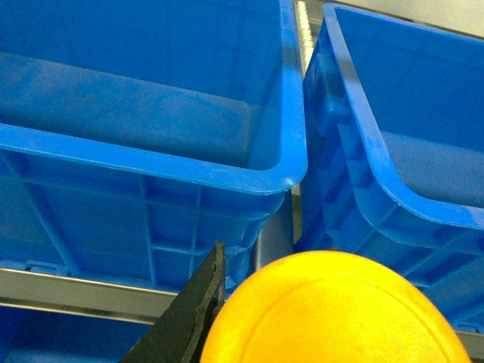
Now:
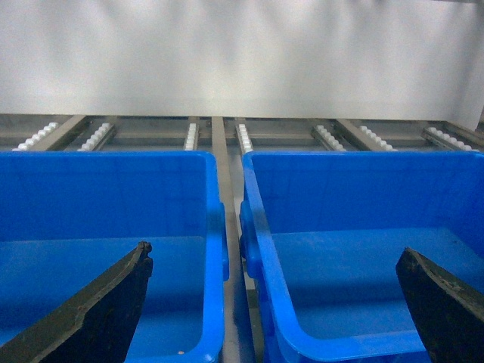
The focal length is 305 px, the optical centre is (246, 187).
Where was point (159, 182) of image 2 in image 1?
[214, 19]
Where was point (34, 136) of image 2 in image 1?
out of view
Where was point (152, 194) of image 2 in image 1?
[203, 34]
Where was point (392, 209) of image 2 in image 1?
[465, 124]
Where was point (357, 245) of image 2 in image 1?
[412, 153]
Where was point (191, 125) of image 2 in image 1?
out of view
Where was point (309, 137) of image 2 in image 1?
hidden
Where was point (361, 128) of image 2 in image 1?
hidden
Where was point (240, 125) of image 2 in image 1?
[299, 3]
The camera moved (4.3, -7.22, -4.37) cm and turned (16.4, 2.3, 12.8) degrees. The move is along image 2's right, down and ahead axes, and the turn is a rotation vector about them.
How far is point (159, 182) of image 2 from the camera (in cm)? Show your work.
Same point in image 1: (214, 19)
Lens distortion: small
Corrected for the turn = (214, 19) rotated by (-16.4, -2.3, -12.8) degrees = (181, 129)
Shift in y = 129 − 182 = -53 px
Pixels from centre = 129 − 187 = -58 px
Depth = (focal length × move down − pixels from centre × move ahead) / shift = (305 × (-7.22) − (-58) × (-4.37)) / (-53) = (-2202.1 − 253.46) / (-53) = -2455.56 / (-53) = 46.3 cm
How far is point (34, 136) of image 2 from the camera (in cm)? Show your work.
Same point in image 1: out of view, so can't triangulate
Depth ≈ 88.2 cm
